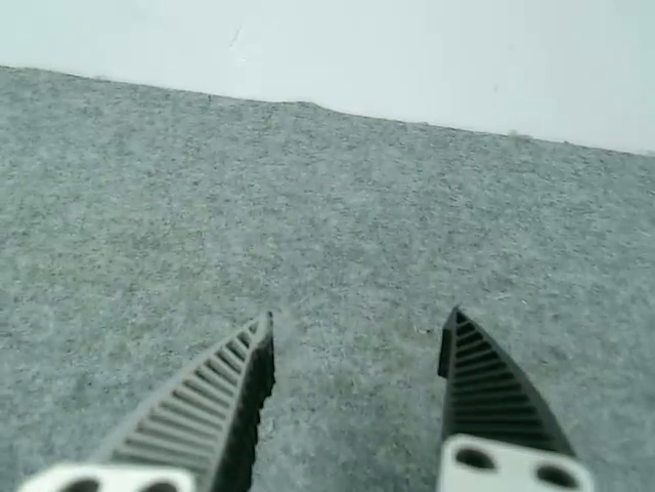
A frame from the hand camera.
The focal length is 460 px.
[INFO] measured depth of the point at <564, 146>: 15.1 inches
[INFO] measured depth of the pale wall at pixel <409, 51>: 14.4 inches
[INFO] measured depth of the point at <590, 406>: 9.0 inches
[INFO] measured depth of the point at <609, 155>: 14.9 inches
[INFO] measured depth of the point at <133, 284>: 10.4 inches
